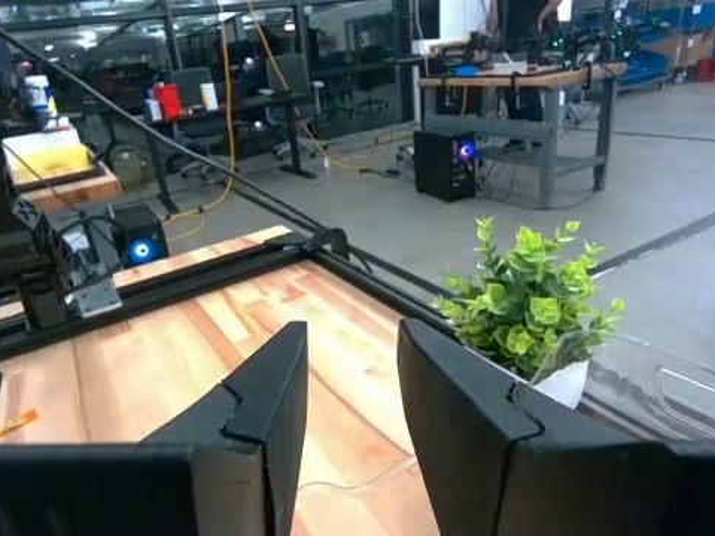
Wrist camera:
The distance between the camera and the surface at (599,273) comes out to 8.1 feet.
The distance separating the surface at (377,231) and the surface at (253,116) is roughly 7.4 feet.
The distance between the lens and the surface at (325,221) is 11.3 feet.
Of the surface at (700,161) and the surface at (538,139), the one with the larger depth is the surface at (700,161).
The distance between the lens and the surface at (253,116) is 15.3 feet.
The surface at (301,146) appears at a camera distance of 16.9 feet.
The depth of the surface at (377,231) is 10.3 feet.
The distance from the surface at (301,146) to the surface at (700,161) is 11.5 feet.
